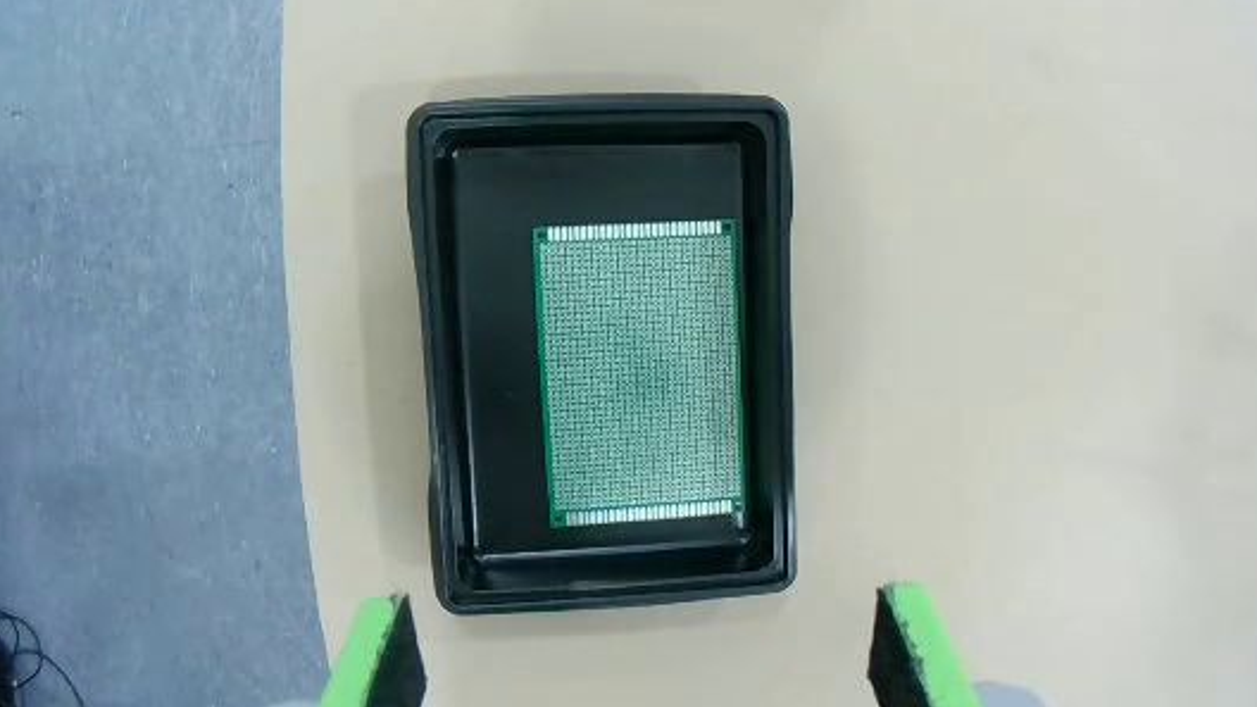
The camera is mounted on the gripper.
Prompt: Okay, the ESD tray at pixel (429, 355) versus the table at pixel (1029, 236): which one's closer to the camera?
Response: the ESD tray

